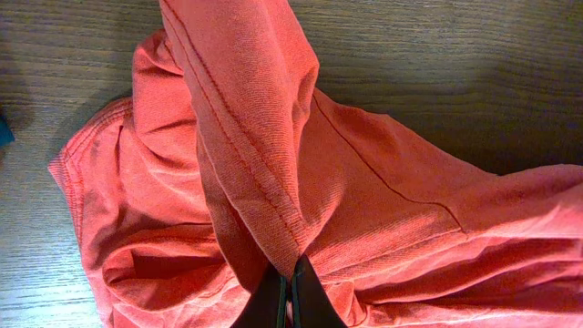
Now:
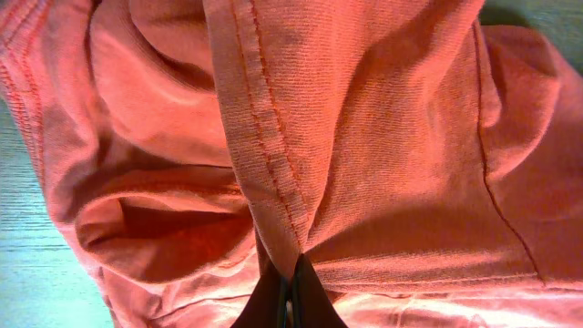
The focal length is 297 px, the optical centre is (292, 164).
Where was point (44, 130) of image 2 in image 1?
[84, 206]
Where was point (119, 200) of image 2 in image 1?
[131, 251]
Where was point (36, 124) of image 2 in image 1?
[80, 202]
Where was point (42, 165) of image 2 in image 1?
[81, 229]
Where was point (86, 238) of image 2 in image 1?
[109, 278]
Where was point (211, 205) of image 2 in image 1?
[195, 251]
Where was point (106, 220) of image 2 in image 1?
[122, 265]
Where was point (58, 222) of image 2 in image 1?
[88, 271]
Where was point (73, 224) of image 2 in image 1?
[98, 271]
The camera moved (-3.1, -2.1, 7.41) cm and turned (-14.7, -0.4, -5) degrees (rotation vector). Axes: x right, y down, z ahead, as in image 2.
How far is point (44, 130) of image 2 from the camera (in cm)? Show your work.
In image 1: (84, 206)
Lens distortion: small
Corrected for the turn = (84, 206) rotated by (14.7, 0.4, 5) degrees = (87, 111)
Shift in x = 87 - 44 = 43 px
Pixels from centre = 87 - 292 = -205 px
Depth = (focal length * move right - pixels from centre * move ahead) / shift = (297 * (-3.1) - (-205) * 7.41) / 43 = (-920.7 - (-1519.05)) / 43 = 598.35 / 43 = 13.9 cm
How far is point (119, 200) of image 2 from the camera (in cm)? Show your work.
In image 1: (131, 251)
Lens distortion: small
Corrected for the turn = (131, 251) rotated by (14.7, 0.4, 5) degrees = (136, 159)
Shift in y = 159 - 200 = -41 px
Pixels from centre = 159 - 164 = -5 px
Depth = (focal length * move down - pixels from centre * move ahead) / shift = (297 * (-2.1) - (-5) * 7.41) / (-41) = (-623.7 - (-37.05)) / (-41) = -586.65 / (-41) = 14.3 cm
